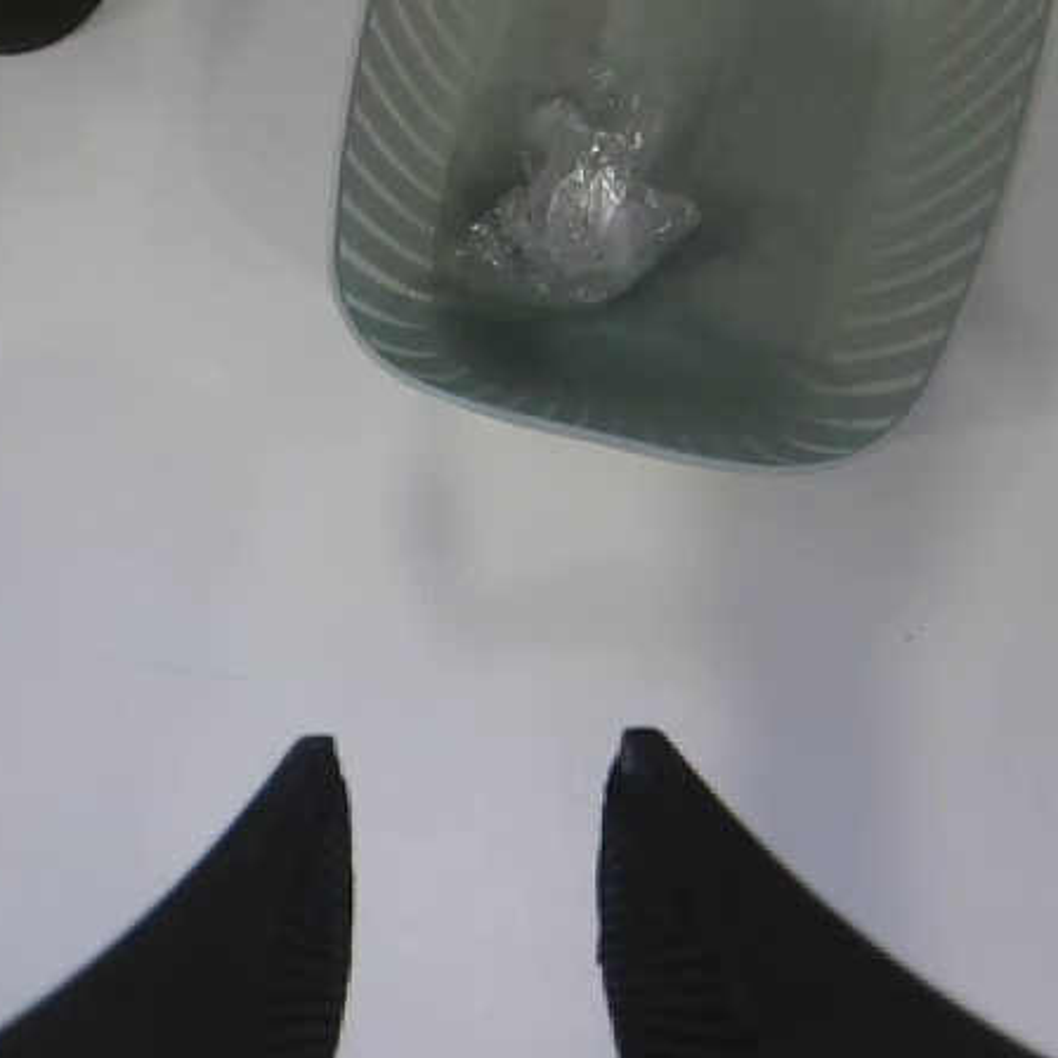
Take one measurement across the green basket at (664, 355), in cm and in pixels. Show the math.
True size ≈ 15.5 cm
Opposite edges: (331, 234), (990, 234)
Apparent size = 990 - 331 = 659 px
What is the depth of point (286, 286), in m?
0.376
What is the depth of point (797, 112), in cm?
35.8
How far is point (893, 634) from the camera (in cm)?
35.6
